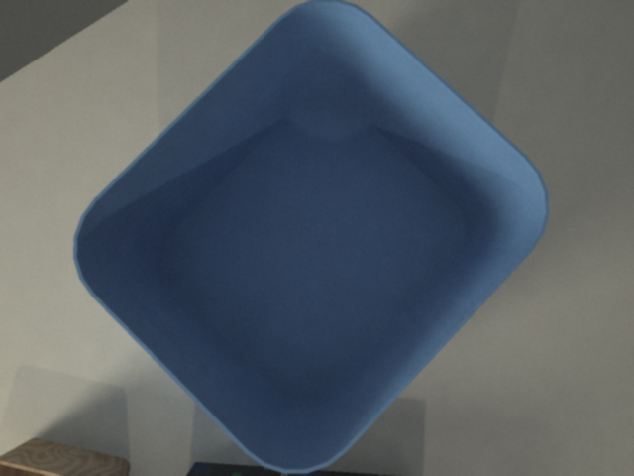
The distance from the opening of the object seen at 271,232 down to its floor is 124 mm.
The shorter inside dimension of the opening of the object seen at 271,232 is 174 mm.
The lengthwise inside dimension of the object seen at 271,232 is 200 mm.
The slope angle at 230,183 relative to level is 0 degrees.
